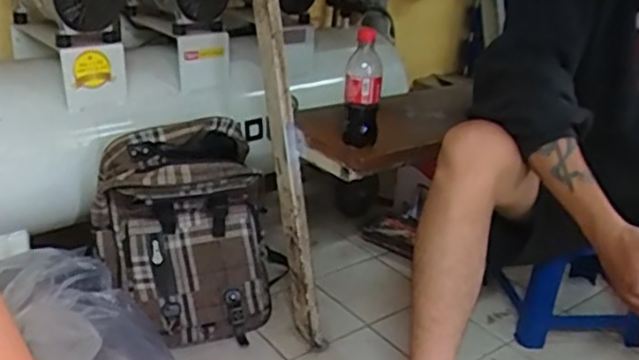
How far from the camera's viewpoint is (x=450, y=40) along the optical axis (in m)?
1.66

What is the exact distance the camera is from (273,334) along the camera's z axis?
130.6cm

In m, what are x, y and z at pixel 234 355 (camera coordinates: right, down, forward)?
(-0.154, 0.316, 1.183)

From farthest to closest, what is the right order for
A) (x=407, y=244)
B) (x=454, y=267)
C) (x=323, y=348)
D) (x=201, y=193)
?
1. (x=407, y=244)
2. (x=323, y=348)
3. (x=201, y=193)
4. (x=454, y=267)

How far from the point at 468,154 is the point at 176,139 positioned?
20.86 inches

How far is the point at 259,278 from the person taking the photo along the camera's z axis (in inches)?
48.56

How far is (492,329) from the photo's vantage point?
1325mm

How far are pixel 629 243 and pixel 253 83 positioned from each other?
2.523 ft

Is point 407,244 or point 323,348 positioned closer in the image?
point 323,348

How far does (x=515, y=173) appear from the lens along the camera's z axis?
90.5 cm

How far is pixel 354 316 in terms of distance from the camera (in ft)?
4.41

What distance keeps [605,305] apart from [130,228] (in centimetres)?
93.1

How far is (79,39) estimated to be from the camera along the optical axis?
1093mm

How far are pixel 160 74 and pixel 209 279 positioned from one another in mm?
393

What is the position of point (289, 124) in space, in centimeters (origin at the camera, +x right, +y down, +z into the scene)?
(-5.1, -9.3, 110.9)

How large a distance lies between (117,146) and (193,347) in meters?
0.38

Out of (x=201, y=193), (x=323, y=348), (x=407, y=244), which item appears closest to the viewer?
(x=201, y=193)

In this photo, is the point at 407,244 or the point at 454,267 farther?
the point at 407,244

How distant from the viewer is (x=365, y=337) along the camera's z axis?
1.30 meters

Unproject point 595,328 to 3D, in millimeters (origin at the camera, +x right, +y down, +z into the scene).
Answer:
(542, 292, 1289)

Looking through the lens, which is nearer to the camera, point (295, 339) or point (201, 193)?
point (201, 193)

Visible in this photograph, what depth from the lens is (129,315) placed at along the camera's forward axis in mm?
1080

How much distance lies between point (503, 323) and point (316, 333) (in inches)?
15.29
